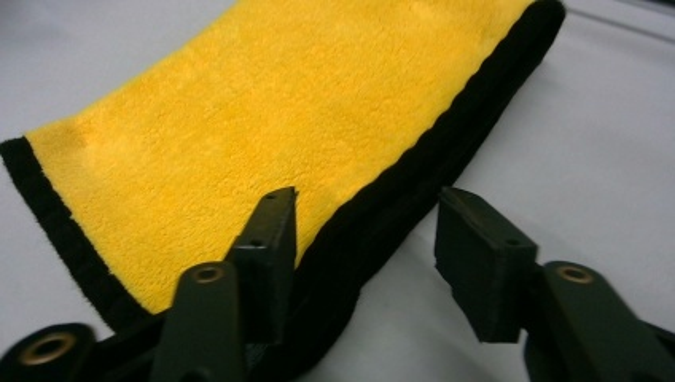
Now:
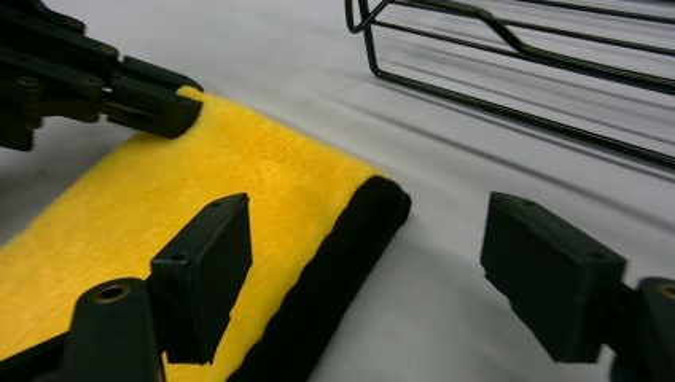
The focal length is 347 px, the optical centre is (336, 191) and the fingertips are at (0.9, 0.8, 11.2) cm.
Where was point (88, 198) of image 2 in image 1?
[240, 22]
